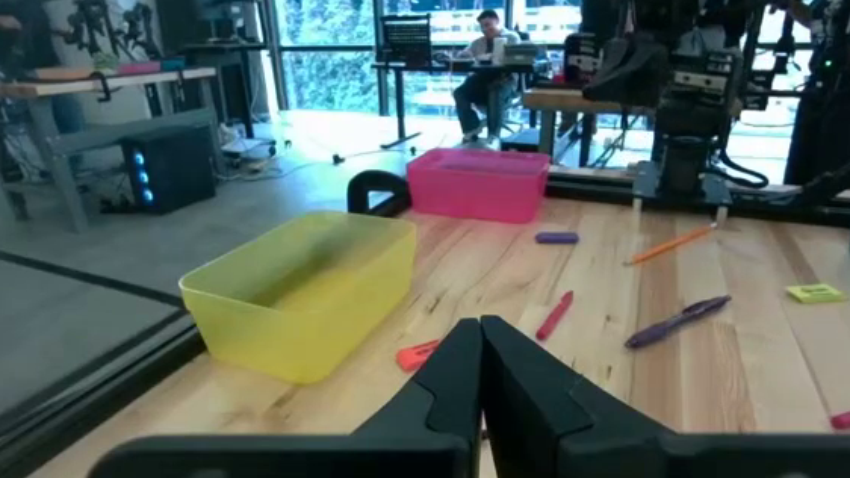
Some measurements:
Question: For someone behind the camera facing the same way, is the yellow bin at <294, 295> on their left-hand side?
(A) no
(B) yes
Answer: (B)

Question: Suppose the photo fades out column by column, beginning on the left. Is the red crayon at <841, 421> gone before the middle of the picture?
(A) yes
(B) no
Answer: (B)

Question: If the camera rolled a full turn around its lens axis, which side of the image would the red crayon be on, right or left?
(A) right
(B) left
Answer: (A)

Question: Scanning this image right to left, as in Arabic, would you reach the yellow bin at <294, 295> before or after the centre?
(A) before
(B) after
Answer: (B)

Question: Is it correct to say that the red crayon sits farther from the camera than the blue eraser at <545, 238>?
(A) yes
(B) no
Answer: (B)

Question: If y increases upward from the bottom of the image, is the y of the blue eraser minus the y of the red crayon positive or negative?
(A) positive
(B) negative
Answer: (A)

